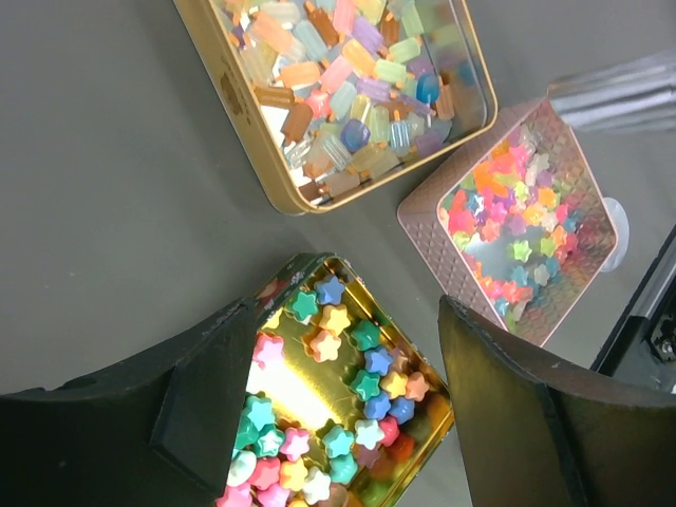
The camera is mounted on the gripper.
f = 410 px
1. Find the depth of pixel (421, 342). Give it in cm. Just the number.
36.4
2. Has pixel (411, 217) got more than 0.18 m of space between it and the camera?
Yes.
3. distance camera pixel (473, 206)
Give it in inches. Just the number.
14.4
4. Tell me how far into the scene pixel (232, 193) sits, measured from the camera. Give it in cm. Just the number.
28.5
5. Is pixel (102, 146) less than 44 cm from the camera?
Yes.
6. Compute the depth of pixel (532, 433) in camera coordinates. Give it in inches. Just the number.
2.9
